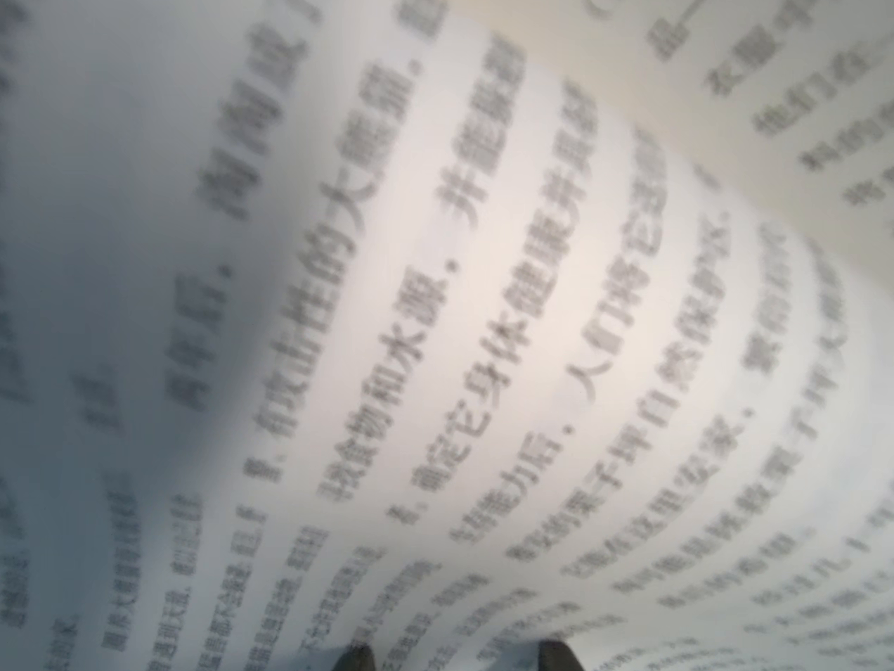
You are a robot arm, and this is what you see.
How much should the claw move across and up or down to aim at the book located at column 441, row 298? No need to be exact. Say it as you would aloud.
Zero centimetres left / seven centimetres up.

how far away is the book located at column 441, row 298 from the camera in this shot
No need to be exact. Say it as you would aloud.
Five centimetres.

